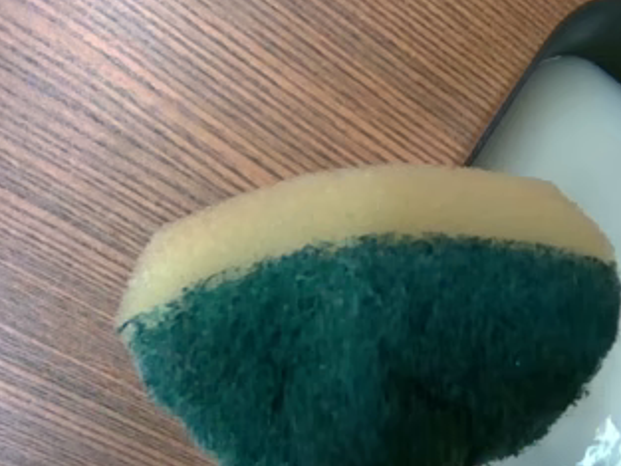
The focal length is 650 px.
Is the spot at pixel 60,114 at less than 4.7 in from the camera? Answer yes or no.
No.

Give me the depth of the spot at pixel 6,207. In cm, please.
About 18.1 cm.

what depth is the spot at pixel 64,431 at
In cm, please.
18.7 cm, roughly.

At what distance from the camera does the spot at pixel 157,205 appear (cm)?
It's roughly 18.2 cm from the lens.

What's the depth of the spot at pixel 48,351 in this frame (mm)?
About 185 mm from the camera.

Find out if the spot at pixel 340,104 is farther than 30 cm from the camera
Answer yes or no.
No.

